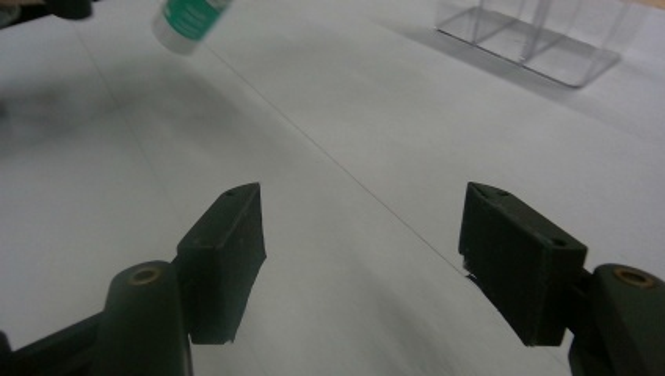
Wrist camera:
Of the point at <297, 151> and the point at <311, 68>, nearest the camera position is the point at <297, 151>.
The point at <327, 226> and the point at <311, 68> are 15.4 cm apart.
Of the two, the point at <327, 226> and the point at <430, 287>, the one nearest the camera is the point at <430, 287>.
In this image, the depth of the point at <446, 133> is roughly 21.3 cm.
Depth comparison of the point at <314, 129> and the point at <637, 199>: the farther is the point at <314, 129>.
